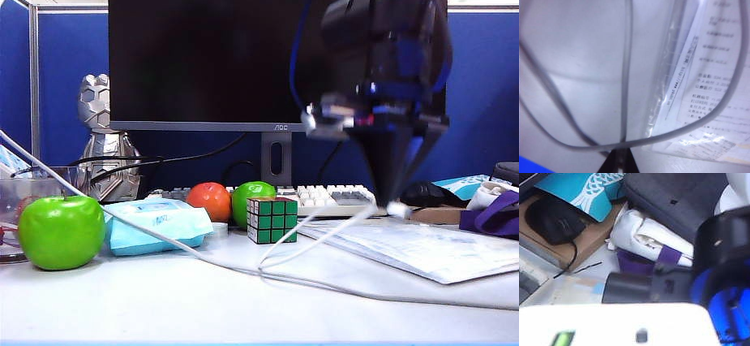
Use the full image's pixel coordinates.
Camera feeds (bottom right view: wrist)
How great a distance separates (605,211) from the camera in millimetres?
736

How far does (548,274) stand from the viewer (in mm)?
677

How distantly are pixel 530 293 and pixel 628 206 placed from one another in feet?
0.827

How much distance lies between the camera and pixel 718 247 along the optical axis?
0.249 metres

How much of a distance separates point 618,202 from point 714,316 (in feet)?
1.822

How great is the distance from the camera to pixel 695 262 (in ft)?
0.882

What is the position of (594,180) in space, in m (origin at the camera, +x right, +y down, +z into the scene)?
(-0.073, -0.145, 0.743)

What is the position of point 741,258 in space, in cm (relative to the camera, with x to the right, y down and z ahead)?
(6.2, -0.1, 22.7)

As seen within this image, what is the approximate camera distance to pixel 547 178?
756 millimetres

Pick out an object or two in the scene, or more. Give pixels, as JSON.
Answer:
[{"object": "green-insert port", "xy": [560, 342]}]

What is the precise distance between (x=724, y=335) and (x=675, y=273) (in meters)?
0.058

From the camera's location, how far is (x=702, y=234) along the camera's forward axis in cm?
27.6

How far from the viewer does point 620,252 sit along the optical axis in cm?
69.1

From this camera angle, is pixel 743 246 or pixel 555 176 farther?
pixel 555 176

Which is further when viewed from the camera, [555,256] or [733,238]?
[555,256]

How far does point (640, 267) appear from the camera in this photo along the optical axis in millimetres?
658

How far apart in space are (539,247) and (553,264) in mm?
37
